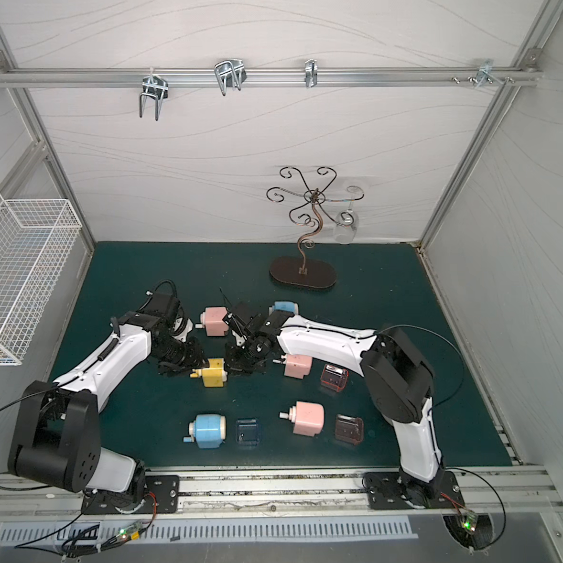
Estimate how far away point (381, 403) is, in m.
0.53
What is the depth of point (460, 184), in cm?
105.1
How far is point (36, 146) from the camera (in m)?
0.93
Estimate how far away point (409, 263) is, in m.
1.20
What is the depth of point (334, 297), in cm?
110.9
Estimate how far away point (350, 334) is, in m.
0.57
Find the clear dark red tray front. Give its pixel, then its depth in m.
(349, 429), 0.834 m
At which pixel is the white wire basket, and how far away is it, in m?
(19, 250), 0.781 m
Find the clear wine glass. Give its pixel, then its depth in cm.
(343, 228), 104.3 cm
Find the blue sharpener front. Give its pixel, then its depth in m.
(208, 430), 0.759 m
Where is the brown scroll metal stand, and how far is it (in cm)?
(289, 272), 113.6 cm
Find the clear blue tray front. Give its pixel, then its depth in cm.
(248, 434), 83.5 cm
